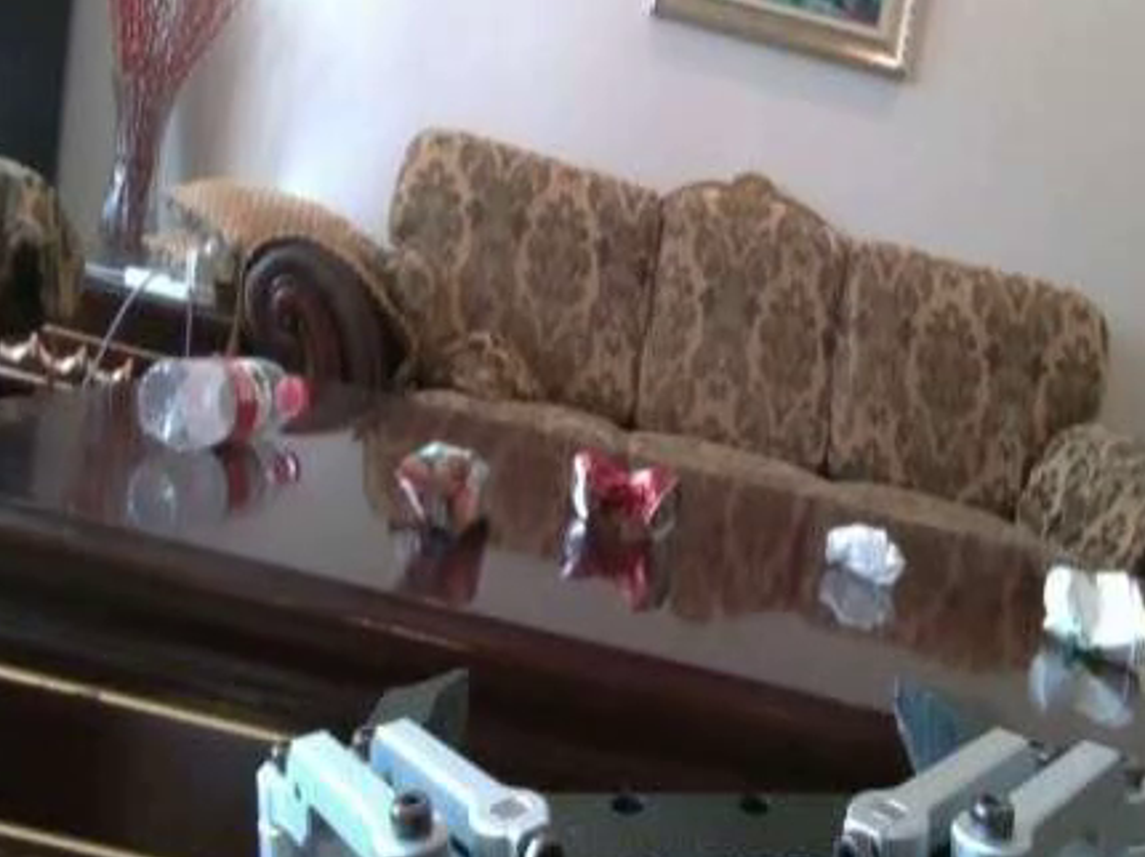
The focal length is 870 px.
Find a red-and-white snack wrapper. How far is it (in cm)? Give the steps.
Location: (443, 480)
Edge pixels: (395, 476), (482, 498)
Apparent size = √((482 − 395)² + (498 − 476)²) = 90 px
Actual size ≈ 7.3 cm
Distance from the camera = focal length × actual size ÷ apparent size = 870 × 7.3 ÷ 90 = 70.6 cm
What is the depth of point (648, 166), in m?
2.66
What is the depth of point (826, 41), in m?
2.62
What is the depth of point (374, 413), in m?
1.11
